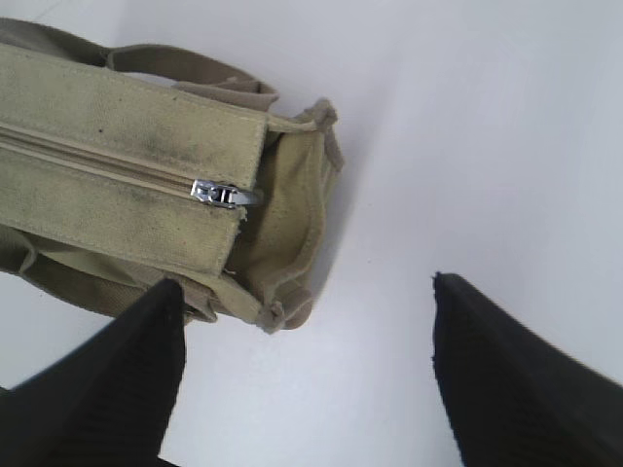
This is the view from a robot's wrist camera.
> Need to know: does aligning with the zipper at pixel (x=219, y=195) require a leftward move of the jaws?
yep
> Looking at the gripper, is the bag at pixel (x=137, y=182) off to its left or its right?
I'm going with left.
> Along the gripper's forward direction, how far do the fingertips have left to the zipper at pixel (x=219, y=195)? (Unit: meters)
0.124 m along the approach axis.
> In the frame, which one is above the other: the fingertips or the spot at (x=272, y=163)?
In the frame, the spot at (x=272, y=163) is above the fingertips.
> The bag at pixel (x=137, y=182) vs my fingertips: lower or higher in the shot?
The bag at pixel (x=137, y=182) is higher in the shot.
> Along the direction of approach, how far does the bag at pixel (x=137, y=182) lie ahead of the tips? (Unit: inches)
Estimated 5.2 in.
